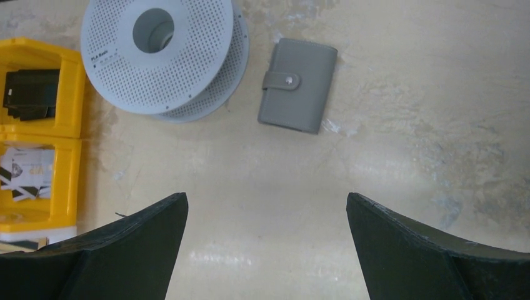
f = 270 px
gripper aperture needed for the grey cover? about 7.8 cm
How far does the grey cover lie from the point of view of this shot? about 31.8 cm
